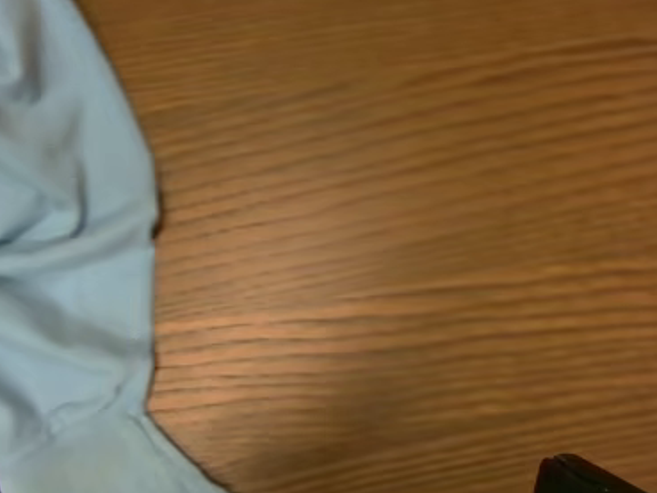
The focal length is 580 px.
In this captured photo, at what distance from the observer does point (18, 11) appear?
27.9 centimetres

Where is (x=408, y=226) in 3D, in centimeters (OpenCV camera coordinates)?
(4.2, -1.0, 31.7)

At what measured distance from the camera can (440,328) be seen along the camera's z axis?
0.306 metres

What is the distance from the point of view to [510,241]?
0.319 m

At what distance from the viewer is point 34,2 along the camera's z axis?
0.951 feet

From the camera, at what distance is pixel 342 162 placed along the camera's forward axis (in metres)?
0.321

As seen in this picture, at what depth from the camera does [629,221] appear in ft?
1.072

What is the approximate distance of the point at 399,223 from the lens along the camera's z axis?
0.317 meters

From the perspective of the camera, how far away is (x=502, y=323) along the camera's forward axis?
31.0 centimetres

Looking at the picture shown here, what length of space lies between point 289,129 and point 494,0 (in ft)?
0.463

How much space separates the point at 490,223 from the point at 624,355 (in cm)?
9.5

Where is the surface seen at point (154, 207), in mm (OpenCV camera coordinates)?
(-95, -21, 305)

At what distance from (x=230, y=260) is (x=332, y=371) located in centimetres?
7.9

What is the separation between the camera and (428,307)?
1.011 ft

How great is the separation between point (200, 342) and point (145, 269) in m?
0.049

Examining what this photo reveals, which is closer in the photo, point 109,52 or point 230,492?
point 230,492

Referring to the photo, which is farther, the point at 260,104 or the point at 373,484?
the point at 260,104

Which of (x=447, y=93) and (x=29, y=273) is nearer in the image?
(x=29, y=273)

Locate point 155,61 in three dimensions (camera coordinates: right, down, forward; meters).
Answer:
(-0.099, -0.106, 0.326)

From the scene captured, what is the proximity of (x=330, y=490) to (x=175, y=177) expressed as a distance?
0.601 ft

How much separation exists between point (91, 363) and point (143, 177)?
0.104m
